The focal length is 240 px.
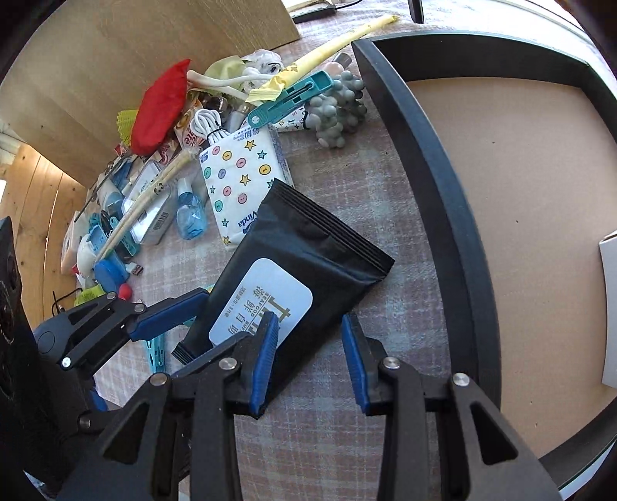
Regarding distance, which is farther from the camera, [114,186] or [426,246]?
[114,186]

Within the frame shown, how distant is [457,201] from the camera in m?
0.077

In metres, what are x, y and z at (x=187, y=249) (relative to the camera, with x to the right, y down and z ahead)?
(-0.102, -0.006, 0.182)

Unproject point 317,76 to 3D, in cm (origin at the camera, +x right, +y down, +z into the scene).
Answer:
(0.5, -9.9, 10.4)

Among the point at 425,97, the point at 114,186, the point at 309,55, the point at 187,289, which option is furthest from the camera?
the point at 114,186

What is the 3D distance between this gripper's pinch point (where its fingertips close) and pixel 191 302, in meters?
0.077

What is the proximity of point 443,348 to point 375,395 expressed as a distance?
0.229ft

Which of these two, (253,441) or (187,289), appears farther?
(187,289)

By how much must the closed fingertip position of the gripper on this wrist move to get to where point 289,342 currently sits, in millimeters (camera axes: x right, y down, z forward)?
(-11, 7, -13)

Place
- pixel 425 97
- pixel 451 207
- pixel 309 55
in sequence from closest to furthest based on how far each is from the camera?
pixel 451 207
pixel 309 55
pixel 425 97

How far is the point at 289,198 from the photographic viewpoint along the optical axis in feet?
0.384

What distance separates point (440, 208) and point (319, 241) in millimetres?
56

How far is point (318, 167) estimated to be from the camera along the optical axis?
0.499 feet

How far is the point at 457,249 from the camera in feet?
0.250

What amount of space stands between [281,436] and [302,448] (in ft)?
0.056

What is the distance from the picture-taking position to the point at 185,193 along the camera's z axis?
0.174 m

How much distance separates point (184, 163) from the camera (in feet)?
0.526

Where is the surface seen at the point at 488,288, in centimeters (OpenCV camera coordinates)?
(6.6, 1.2, 6.9)

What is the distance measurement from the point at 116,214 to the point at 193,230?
5.50 inches

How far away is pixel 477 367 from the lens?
65mm

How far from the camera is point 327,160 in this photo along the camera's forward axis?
151mm

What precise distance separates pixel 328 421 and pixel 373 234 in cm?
11.9

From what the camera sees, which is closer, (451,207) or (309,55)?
(451,207)

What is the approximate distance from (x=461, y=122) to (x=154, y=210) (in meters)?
0.254

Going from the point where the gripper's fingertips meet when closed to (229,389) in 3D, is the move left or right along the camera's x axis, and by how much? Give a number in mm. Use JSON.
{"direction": "left", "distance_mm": 27}

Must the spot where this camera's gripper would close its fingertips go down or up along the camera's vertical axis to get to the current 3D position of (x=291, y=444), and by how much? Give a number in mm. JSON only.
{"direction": "down", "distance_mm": 94}

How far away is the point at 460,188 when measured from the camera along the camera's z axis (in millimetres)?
77
